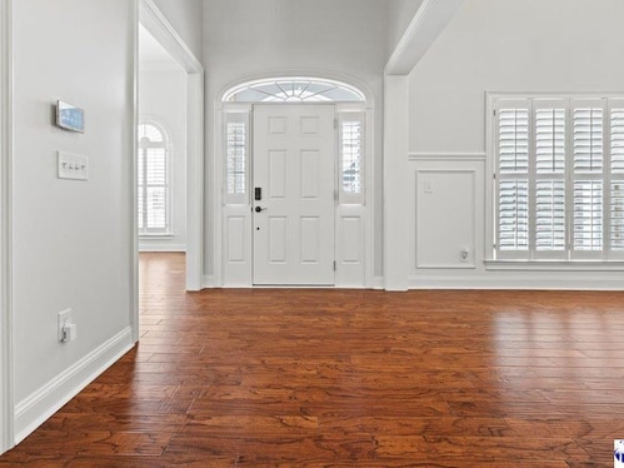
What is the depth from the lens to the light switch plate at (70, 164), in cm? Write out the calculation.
Edges: (57, 166), (87, 166)
Physical span parallel to the image plane ≈ 15.7 cm
Apparent span = 87 - 57 = 30 px
Focal length ≈ 420 px
Distance = focal length · physical span / apparent span = 420 · 15.7 / 30 = 219.8 cm
